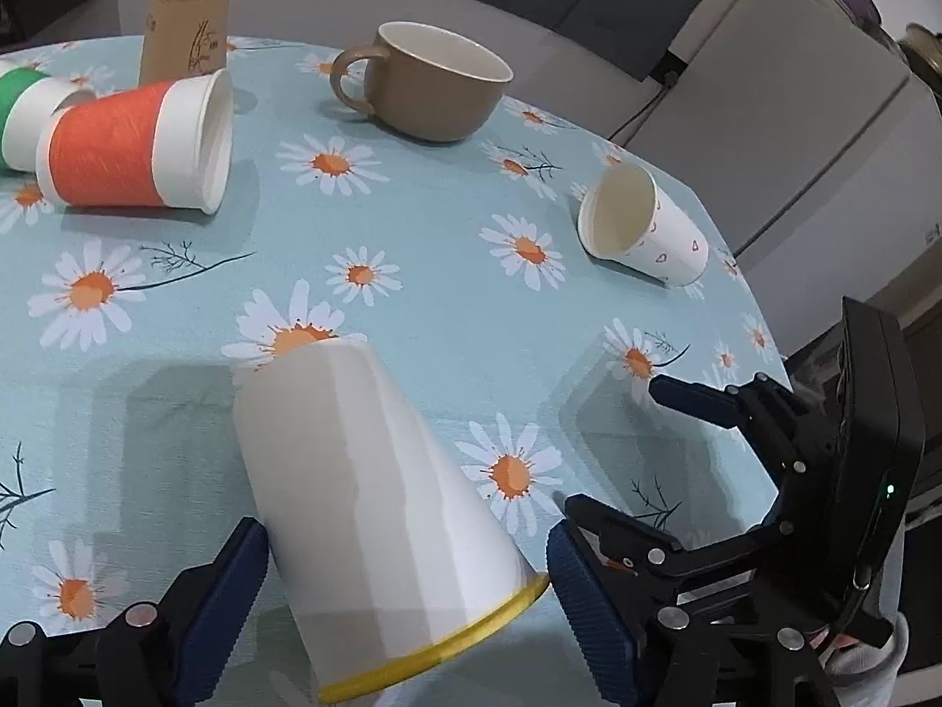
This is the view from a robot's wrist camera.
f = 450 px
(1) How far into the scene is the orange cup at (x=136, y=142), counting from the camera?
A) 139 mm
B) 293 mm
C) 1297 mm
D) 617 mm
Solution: A
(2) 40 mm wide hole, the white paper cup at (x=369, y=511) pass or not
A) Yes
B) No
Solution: B
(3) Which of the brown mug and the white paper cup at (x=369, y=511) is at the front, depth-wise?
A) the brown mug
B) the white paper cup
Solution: B
